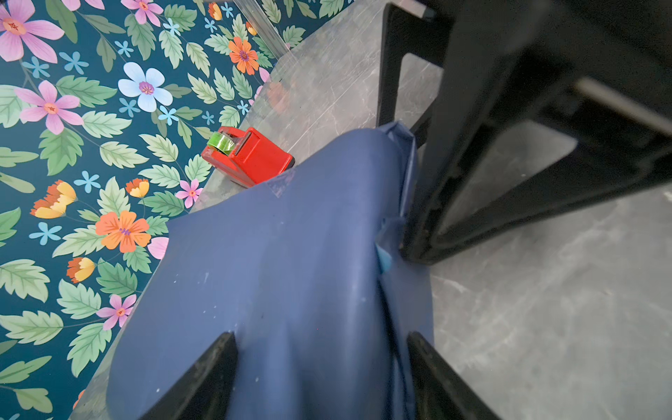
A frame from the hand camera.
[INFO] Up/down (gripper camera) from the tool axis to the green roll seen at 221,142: Up.
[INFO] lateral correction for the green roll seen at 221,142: Left 134 mm.
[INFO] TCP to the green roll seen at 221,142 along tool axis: 269 mm.
